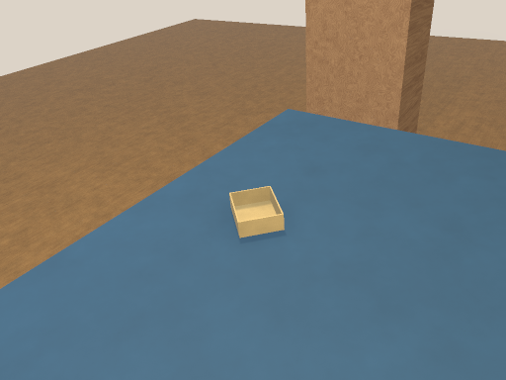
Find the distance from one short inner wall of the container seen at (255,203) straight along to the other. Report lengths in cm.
6.2
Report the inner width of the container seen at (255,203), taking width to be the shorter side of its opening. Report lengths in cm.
5.0
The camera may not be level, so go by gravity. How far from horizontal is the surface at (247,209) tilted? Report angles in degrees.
2
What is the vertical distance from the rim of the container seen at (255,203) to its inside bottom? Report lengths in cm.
2.1
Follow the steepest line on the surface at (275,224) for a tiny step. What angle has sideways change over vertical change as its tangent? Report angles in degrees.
0
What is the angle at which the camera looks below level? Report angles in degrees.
32
